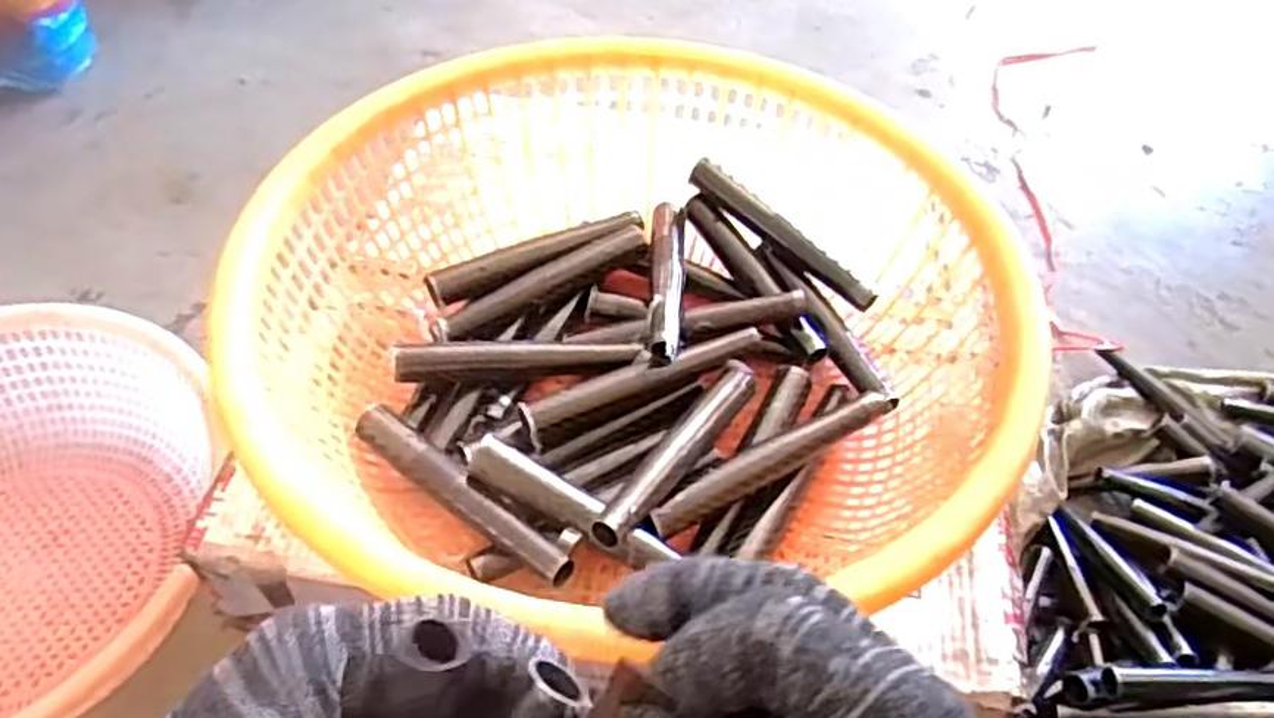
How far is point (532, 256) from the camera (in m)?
0.56
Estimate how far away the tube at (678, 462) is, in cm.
48.1
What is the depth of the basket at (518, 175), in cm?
51.0
